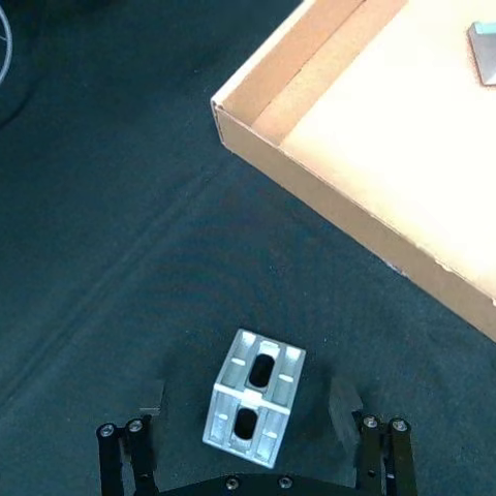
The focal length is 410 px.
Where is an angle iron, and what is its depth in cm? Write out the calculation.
Location: (255, 406)
Edge pixels: (234, 454), (271, 339)
Size in pixels = √((271 − 234)² + (454 − 339)²) = 121 px
Physical size ≈ 5.4 cm
Depth = focal length × physical size / size in pixels = 410 × 5.4 / 121 = 18.3 cm
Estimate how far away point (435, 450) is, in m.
0.180
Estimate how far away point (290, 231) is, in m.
0.217
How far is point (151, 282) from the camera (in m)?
0.218
